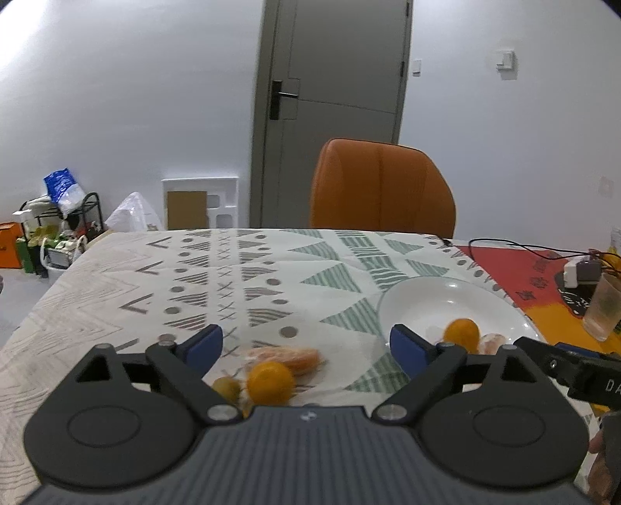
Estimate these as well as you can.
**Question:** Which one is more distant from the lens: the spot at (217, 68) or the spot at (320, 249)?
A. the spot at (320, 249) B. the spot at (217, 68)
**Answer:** B

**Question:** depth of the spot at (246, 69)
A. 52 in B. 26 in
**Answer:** A

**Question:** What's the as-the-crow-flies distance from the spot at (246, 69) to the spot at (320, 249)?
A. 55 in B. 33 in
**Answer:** A

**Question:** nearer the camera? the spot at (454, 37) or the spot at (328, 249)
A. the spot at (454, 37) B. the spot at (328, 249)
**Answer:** B

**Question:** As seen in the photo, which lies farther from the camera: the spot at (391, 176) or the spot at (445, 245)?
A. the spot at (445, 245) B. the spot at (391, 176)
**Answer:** B

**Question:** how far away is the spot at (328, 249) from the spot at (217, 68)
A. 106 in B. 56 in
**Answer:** B

